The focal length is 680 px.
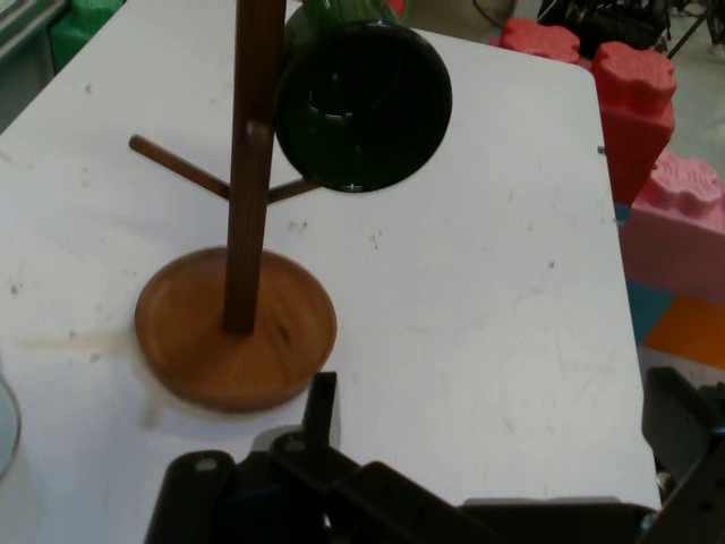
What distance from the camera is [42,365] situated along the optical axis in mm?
484

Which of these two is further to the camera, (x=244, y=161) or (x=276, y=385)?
(x=276, y=385)

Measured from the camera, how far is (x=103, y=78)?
73.7 cm

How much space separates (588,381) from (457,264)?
5.94 inches

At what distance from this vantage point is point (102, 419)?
1.515ft

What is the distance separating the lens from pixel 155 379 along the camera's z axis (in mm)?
489

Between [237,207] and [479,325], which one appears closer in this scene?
[237,207]

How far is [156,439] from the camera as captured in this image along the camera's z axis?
18.00 inches

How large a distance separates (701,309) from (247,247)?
1.07 meters

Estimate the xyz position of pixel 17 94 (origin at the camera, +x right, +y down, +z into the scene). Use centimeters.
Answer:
(-50.6, -25.9, 101.4)

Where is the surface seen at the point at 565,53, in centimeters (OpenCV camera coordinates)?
(30.4, -32.7, 103.6)

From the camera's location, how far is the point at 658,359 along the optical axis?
1357 mm

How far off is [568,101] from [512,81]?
0.239 feet

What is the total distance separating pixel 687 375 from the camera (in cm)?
134.1

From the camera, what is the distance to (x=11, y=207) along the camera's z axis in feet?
1.92

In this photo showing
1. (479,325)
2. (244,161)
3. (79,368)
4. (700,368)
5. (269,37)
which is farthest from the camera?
(700,368)

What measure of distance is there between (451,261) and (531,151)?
8.52 inches

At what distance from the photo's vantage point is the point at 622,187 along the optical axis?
1123mm

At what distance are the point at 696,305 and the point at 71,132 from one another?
108.2 cm

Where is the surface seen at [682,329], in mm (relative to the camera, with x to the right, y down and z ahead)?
(603, 109, 1306)

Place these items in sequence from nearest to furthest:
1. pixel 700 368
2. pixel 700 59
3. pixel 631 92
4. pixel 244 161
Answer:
1. pixel 244 161
2. pixel 631 92
3. pixel 700 368
4. pixel 700 59

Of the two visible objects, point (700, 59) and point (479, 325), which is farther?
point (700, 59)

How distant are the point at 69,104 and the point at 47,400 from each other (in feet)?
1.16
